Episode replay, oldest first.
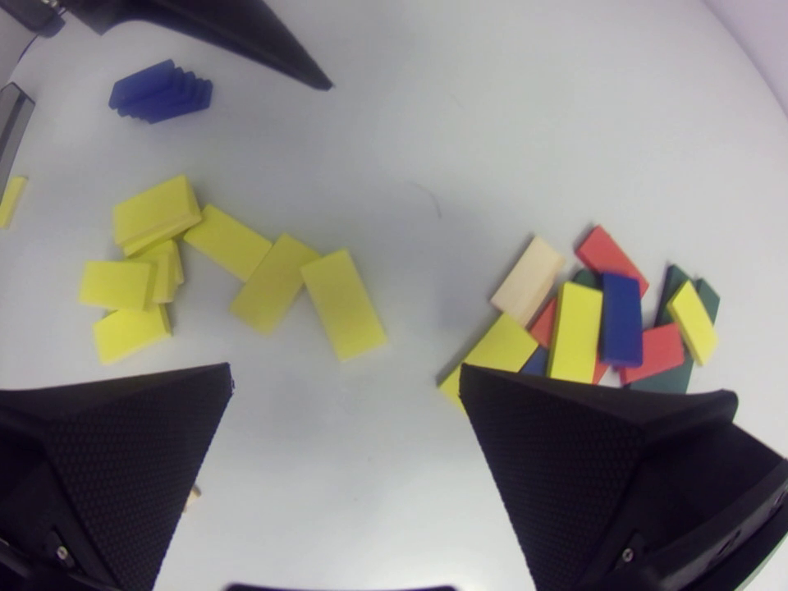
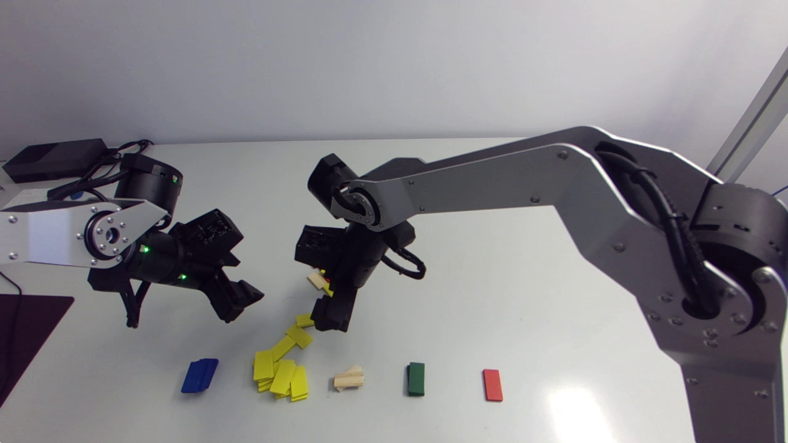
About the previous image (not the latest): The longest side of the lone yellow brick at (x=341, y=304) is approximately 42 millimeters.
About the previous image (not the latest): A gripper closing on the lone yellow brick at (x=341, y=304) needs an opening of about 21 millimeters.
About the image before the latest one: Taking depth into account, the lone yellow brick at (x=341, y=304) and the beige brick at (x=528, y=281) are 81 millimeters apart.
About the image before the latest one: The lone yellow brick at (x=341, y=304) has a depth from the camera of 150 millimeters.
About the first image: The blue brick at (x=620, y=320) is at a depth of 129 millimeters.
